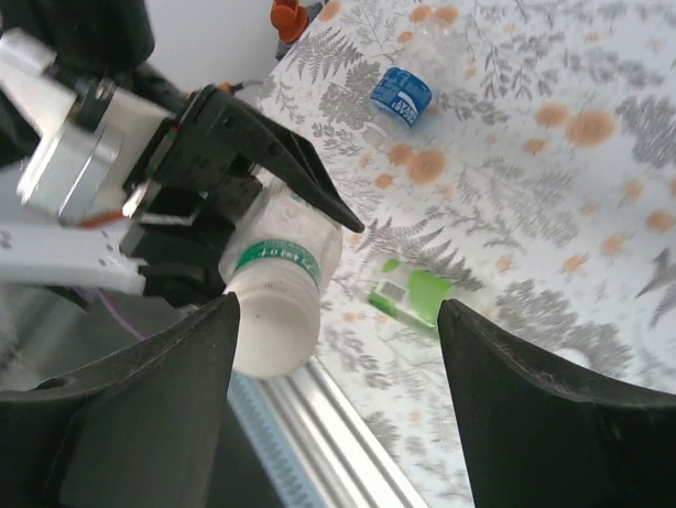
pixel [272, 363] camera distance ... 6.5 in
d_depth(pixel [341, 319], pixel [573, 381]) ... 17.1 in
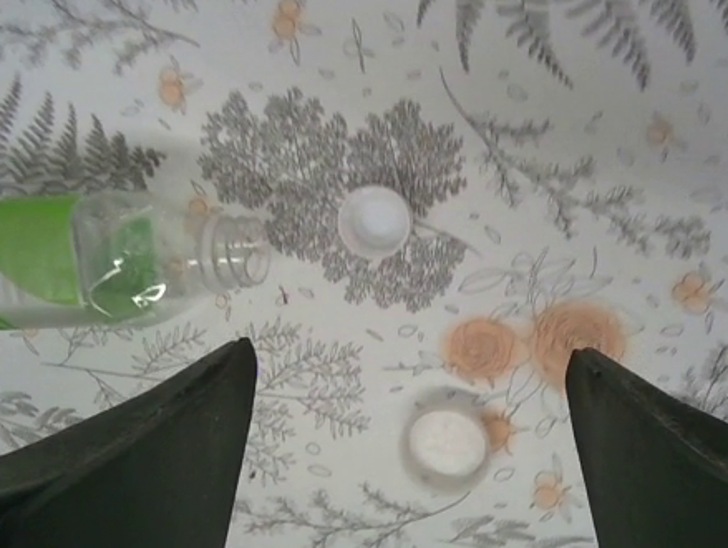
pixel [446, 12] camera distance ... 10.5 in
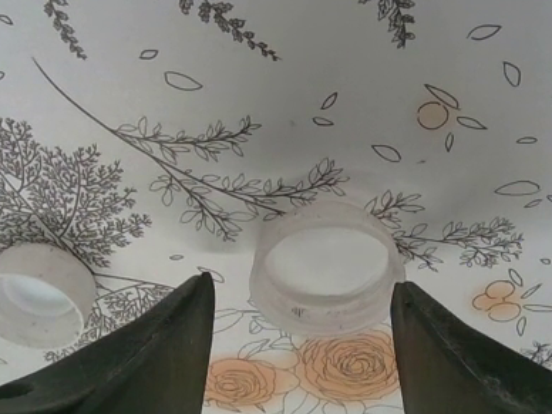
pixel [319, 101] camera distance ... 5.1 in
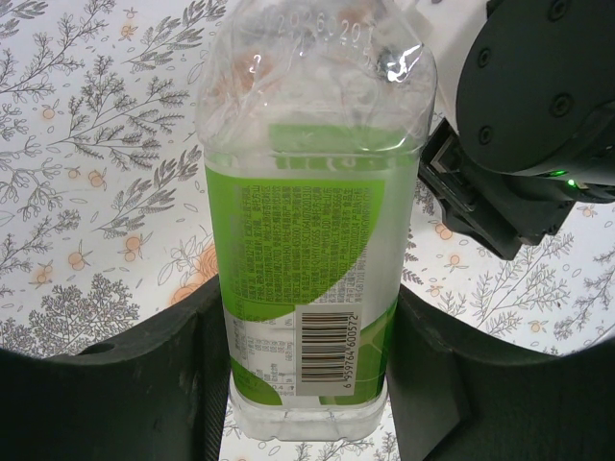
pixel [588, 38] camera distance ... 3.8 in
